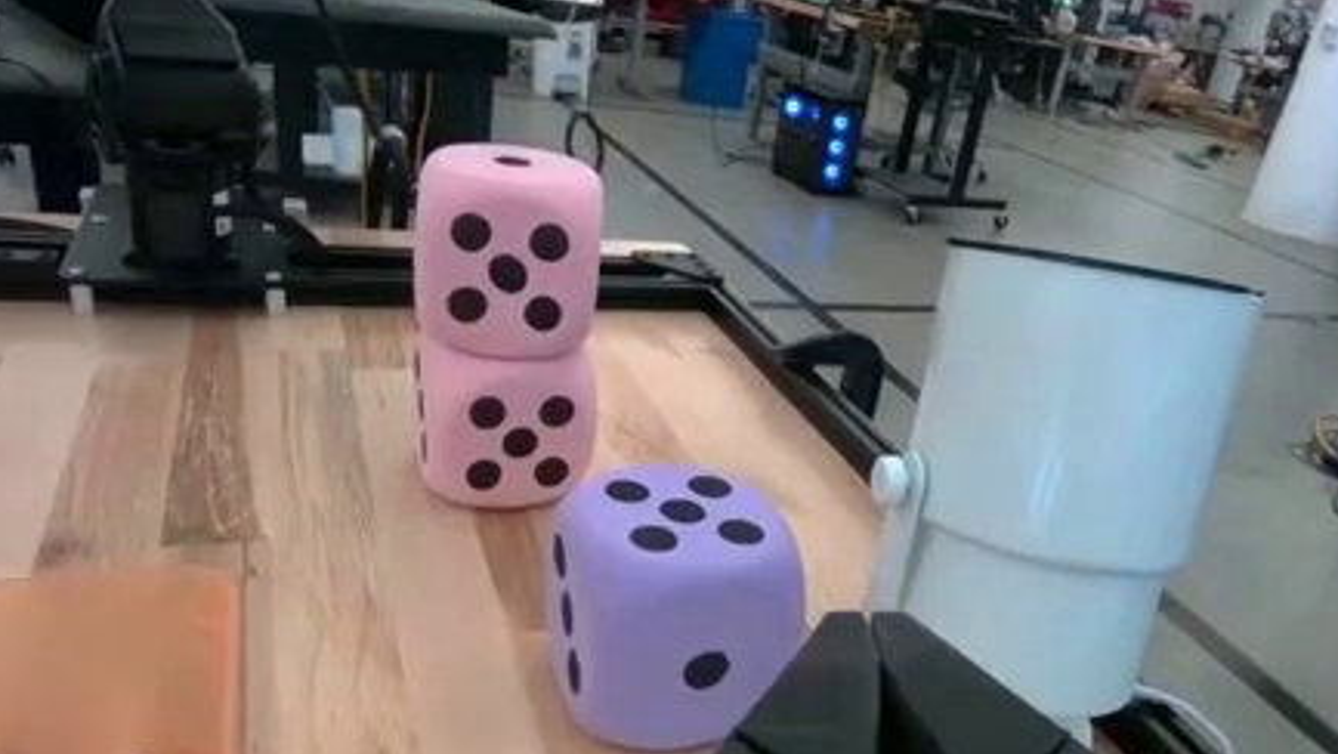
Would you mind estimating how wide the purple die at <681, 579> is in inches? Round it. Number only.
4
